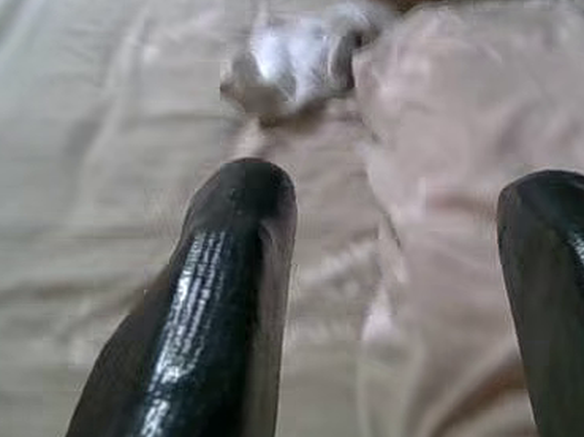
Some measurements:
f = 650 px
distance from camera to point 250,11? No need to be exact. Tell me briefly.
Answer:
Point 250,11 lies at roughly 29 in from the camera.
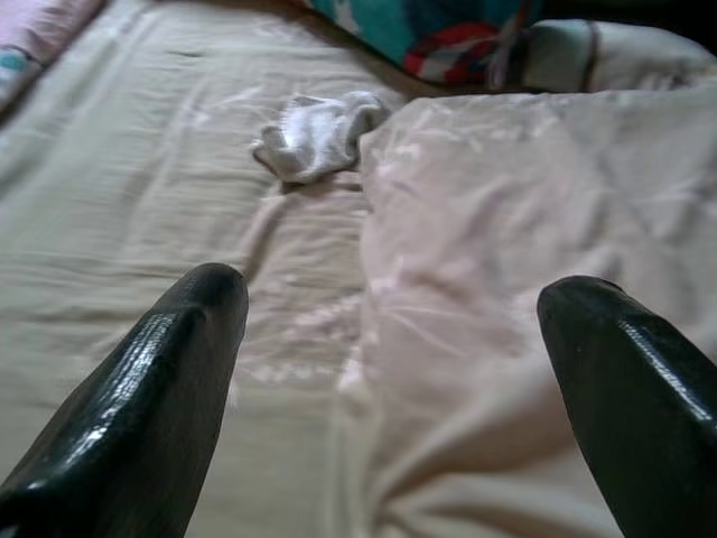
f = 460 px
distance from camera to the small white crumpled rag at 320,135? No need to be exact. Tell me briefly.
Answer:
The small white crumpled rag at 320,135 lies at roughly 22 in from the camera.
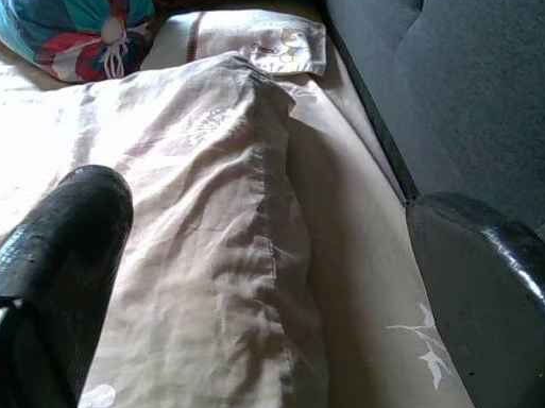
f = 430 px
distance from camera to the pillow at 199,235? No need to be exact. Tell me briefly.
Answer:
The pillow at 199,235 lies at roughly 12 in from the camera.
